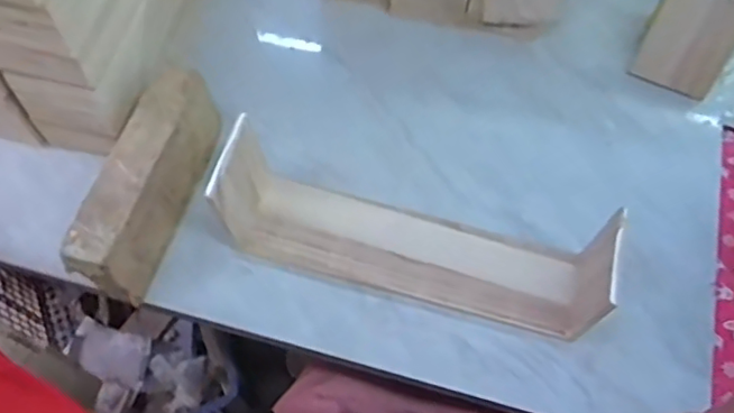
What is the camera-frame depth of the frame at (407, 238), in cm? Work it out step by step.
Edge pixels: (208, 181), (616, 281)
Physical span across the line of sight ≈ 38.5 cm
Apparent span = √((616 − 208)² + (281 − 181)²) = 420 px
Focal length ≈ 640 px
Distance from the camera = focal length × physical span / apparent span = 640 × 38.5 / 420 = 58.7 cm
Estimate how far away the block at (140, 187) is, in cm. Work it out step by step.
Edge pixels: (200, 74), (96, 283)
Physical span across the line of sight ≈ 22.0 cm
Apparent span = √((200 − 96)² + (283 − 74)²) = 233 px
Distance from the camera = focal length × physical span / apparent span = 640 × 22.0 / 233 = 60.4 cm
